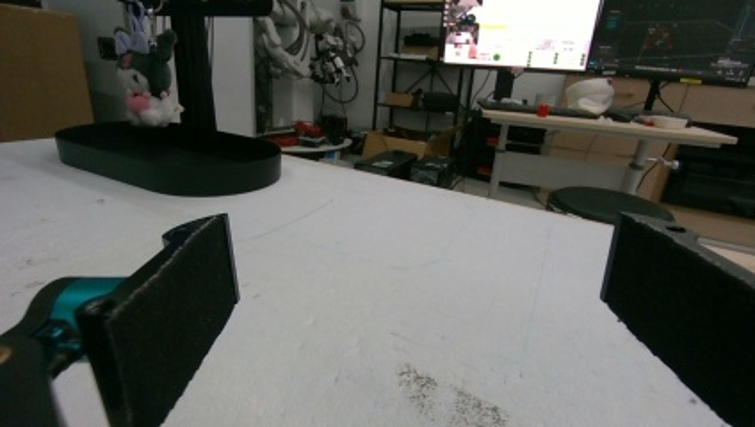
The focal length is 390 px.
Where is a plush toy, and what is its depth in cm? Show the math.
Location: (145, 77)
Endpoints: (145, 37), (153, 125)
Size in pixels = sqrt((153 - 145)**2 + (125 - 37)**2) = 88 px
Actual size ~ 10.9 cm
Depth = focal length * actual size / size in pixels = 390 * 10.9 / 88 = 48.3 cm
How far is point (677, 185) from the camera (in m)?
2.12
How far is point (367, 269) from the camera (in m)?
0.27
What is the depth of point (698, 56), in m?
1.42
